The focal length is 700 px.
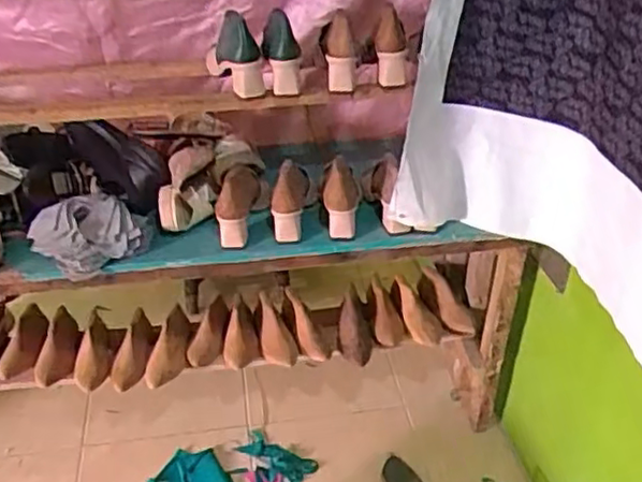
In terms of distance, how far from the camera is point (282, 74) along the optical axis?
1.29 meters

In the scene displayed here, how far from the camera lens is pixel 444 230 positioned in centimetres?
132.7

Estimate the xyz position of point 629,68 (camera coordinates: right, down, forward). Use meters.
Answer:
(0.479, -0.268, 1.089)

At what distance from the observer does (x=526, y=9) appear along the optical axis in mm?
1202

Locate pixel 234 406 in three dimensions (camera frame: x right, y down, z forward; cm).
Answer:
(-22.7, 43.4, 180.6)

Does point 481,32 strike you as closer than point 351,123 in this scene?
Yes

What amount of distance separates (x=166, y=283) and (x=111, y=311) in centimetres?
19.4

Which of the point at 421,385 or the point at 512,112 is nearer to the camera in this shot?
the point at 512,112

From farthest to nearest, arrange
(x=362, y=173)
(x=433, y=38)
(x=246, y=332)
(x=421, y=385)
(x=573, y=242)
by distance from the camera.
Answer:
(x=421, y=385), (x=246, y=332), (x=362, y=173), (x=573, y=242), (x=433, y=38)

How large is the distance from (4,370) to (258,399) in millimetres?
618

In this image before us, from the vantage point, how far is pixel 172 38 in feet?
5.02

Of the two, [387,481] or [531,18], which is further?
[387,481]

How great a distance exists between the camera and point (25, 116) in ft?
4.07

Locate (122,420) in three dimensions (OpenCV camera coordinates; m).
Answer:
(-0.510, 0.462, 1.775)

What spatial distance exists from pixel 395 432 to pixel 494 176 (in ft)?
2.37

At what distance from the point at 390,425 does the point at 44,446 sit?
2.830ft

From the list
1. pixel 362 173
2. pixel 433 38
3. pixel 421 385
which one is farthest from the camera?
pixel 421 385

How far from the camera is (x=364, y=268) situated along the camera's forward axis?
6.583 ft

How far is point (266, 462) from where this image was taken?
5.393 feet

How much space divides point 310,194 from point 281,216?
124 millimetres

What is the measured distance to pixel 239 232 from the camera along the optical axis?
1294 mm

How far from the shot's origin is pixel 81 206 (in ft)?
4.32

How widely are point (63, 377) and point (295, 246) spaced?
66.6 cm
